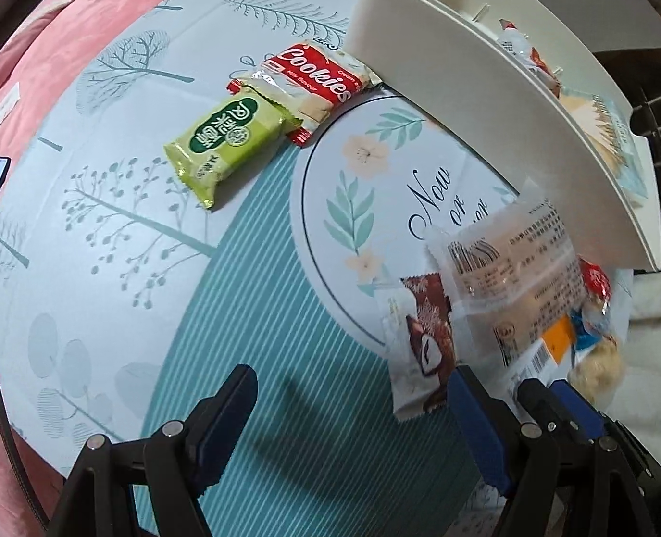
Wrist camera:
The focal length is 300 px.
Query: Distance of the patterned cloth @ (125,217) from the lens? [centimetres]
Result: Somewhere near 14.0 cm.
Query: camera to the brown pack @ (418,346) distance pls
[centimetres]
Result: Close to 15.8 cm.
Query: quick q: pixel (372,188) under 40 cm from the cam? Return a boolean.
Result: true
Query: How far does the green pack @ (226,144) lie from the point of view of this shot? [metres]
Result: Roughly 0.141 m.
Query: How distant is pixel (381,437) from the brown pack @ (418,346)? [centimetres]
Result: The distance is about 5.9 cm.
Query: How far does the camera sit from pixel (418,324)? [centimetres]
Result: Around 16.1 cm.
